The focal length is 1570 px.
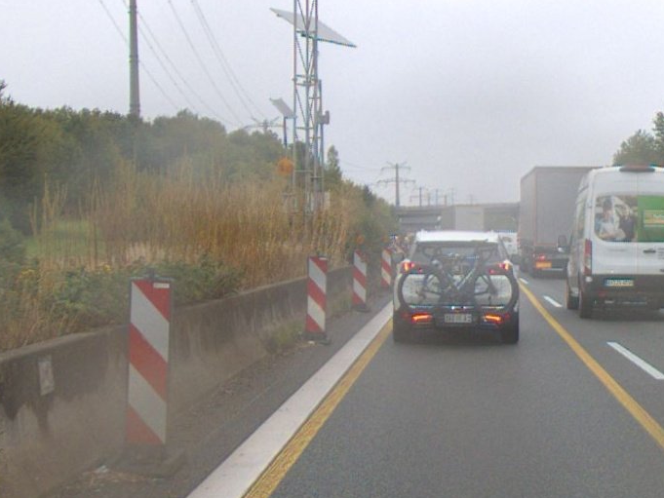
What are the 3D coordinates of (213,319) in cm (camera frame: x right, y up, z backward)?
(-118, -67, -1599)

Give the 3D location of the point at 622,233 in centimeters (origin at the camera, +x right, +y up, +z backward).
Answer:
(531, 27, -2847)

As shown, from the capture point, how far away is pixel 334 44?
1642 inches

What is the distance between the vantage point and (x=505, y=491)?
9486mm

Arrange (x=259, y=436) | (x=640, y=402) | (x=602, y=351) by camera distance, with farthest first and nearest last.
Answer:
(x=602, y=351) → (x=640, y=402) → (x=259, y=436)

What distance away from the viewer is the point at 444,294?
845 inches

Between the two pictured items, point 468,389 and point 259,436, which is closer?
point 259,436

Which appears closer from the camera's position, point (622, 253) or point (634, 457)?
point (634, 457)

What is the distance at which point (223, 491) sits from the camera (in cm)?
959

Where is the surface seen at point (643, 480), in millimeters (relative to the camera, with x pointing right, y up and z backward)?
(1976, -1409, -9902)

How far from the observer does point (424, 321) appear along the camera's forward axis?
21.0 meters

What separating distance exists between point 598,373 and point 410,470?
7586mm

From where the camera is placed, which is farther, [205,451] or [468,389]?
[468,389]

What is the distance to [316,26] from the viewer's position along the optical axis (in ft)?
125

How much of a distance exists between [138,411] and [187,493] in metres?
0.68

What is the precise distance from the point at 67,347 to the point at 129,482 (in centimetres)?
103

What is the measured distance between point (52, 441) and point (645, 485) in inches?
142

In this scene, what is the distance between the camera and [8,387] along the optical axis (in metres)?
8.82

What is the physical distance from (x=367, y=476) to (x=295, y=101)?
28474mm

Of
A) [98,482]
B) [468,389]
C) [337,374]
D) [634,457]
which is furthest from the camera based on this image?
[337,374]

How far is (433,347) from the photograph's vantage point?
21489 millimetres

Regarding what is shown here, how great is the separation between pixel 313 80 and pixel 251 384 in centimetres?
2622

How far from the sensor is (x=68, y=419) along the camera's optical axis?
10.1 m
